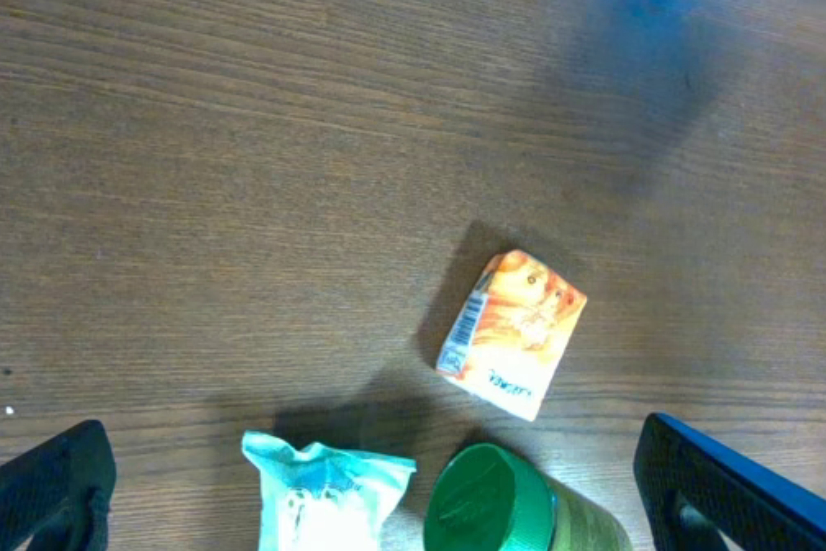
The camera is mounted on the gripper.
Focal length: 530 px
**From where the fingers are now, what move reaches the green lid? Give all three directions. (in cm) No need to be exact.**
right by 5 centimetres; down by 14 centimetres; forward by 9 centimetres

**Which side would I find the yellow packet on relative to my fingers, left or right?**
right

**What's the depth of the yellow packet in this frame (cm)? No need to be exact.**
27 centimetres

